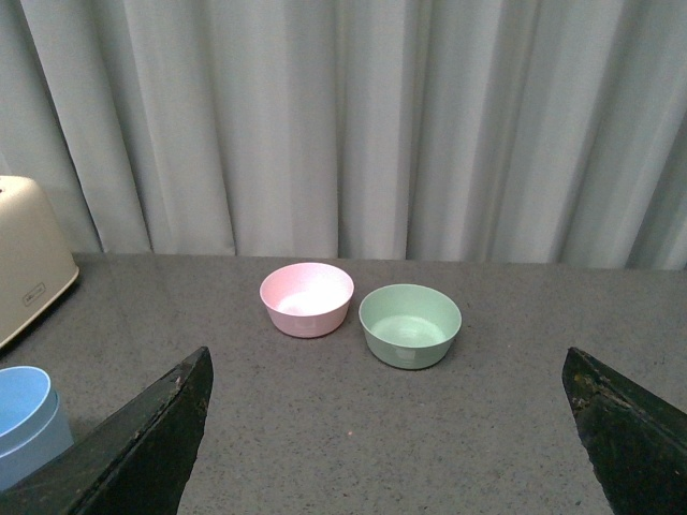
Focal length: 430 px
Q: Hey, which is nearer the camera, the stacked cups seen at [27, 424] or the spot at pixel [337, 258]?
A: The stacked cups seen at [27, 424]
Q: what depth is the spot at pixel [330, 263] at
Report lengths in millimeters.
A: Roughly 700 mm
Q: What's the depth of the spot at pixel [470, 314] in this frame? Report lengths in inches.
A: Roughly 22.6 in
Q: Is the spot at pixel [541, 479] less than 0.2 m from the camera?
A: No
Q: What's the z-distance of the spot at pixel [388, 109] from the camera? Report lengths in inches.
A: Roughly 23.2 in
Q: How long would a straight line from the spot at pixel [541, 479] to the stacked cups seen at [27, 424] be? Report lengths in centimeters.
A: Roughly 41.7 cm
